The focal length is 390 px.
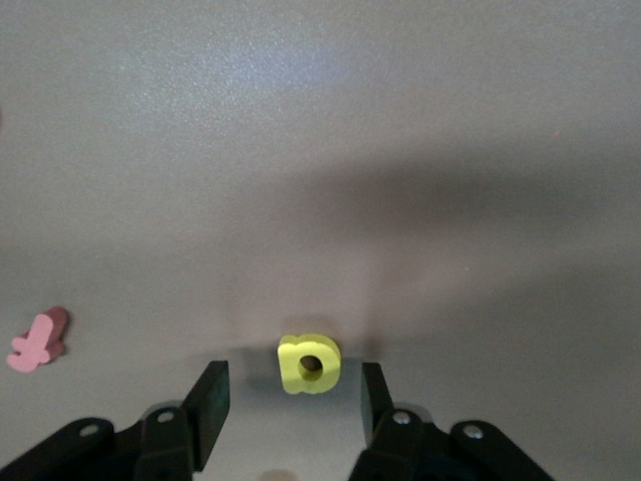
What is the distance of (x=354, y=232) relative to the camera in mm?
149

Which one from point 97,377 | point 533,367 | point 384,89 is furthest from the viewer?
point 97,377

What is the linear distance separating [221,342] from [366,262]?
7.2 centimetres

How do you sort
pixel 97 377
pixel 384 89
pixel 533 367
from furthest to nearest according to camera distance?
pixel 97 377 > pixel 533 367 > pixel 384 89

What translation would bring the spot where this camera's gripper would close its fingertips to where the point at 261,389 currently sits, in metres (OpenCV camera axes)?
(-0.016, 0.005, 0.007)

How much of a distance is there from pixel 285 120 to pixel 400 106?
0.041 meters

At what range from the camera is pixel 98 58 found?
0.463 ft

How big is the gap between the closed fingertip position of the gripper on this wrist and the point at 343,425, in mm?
31

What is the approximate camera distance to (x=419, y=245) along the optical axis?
14.8 centimetres

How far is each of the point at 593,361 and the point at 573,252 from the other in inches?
1.88

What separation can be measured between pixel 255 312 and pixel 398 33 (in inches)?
4.62

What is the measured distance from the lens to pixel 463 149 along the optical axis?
138 millimetres

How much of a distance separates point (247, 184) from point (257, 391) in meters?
0.091

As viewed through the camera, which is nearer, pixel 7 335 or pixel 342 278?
pixel 342 278

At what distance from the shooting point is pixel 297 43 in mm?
134

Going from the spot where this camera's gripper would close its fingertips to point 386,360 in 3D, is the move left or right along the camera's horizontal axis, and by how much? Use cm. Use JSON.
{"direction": "right", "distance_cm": 3.7}

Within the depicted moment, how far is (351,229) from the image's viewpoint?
0.149m

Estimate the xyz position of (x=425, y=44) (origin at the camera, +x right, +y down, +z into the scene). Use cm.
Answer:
(3.5, -6.7, 13.0)

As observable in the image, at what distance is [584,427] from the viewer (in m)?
0.162

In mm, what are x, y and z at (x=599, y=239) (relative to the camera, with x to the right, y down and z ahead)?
(102, -1, 141)

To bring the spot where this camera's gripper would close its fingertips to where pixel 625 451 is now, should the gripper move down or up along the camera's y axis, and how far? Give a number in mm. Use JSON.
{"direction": "down", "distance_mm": 29}

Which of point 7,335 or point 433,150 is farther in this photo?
point 7,335

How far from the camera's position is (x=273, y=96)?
0.456 feet

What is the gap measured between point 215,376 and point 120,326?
0.057 m

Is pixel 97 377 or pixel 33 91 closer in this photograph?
pixel 33 91

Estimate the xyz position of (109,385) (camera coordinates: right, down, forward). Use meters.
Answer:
(-0.099, 0.066, 0.178)

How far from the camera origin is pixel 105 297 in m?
0.166
